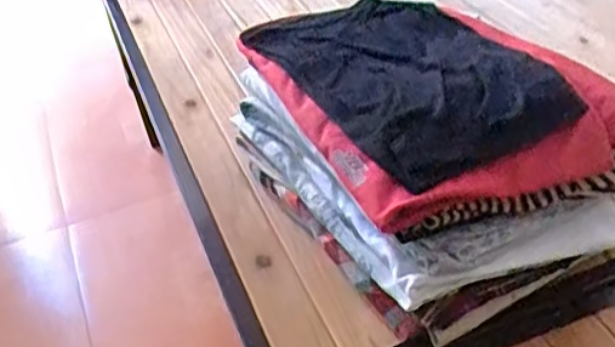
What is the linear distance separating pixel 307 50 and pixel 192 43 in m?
0.823

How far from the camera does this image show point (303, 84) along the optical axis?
0.614m

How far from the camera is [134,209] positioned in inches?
51.68

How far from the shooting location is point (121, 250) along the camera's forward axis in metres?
1.357

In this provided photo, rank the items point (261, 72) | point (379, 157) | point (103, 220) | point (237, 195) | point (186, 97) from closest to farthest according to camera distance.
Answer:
point (379, 157), point (261, 72), point (237, 195), point (186, 97), point (103, 220)

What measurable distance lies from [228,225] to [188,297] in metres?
0.561

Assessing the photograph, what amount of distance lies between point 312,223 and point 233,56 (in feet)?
1.721

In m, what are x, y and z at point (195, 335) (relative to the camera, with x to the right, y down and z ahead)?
(-0.197, 0.286, 1.227)

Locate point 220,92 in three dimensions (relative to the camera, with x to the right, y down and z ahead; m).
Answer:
(-0.132, -0.122, 1.045)

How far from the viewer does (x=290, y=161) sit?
649 mm

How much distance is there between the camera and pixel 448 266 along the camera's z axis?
1.688 ft

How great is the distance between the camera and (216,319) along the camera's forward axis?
1213 millimetres

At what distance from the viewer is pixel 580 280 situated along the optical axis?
0.597 metres

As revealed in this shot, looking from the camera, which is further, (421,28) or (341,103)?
(421,28)

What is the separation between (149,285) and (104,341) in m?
0.132

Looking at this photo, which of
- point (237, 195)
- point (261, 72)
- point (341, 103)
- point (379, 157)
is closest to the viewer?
point (379, 157)

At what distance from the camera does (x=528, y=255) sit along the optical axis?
53.1 centimetres

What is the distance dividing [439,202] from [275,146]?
23.3 cm

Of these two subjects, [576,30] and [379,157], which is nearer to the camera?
[379,157]

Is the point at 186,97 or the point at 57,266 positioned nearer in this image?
the point at 186,97

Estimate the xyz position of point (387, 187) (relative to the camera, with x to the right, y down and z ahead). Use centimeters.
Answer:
(5.6, 1.0, 49.3)

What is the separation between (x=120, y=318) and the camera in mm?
1326

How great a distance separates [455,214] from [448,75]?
0.425 ft
